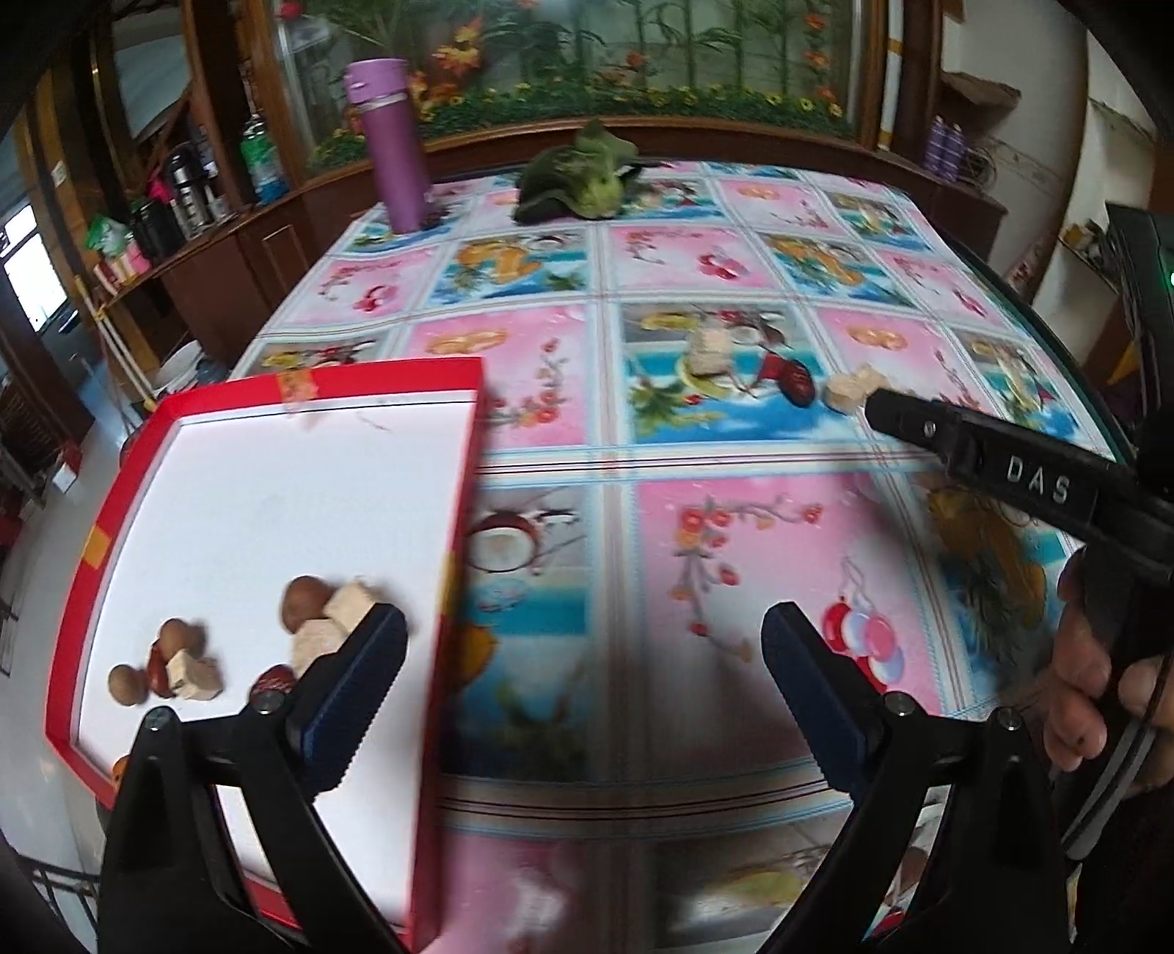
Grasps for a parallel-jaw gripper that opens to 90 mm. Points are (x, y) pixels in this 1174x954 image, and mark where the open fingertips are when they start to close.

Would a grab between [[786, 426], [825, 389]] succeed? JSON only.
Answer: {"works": false, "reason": "slips"}

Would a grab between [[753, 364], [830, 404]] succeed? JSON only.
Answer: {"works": false, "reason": "blocked"}

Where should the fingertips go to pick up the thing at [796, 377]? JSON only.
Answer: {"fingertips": [[773, 404], [814, 372]]}

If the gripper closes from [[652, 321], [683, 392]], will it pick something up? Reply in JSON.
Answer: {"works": false, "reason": "misses"}

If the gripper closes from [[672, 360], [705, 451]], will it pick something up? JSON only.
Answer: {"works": false, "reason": "misses"}

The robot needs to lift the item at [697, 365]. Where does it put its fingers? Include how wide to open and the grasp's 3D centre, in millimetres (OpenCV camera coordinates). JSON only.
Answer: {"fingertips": [[669, 354], [748, 369]], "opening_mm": 45, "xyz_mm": [70, -68, 238]}

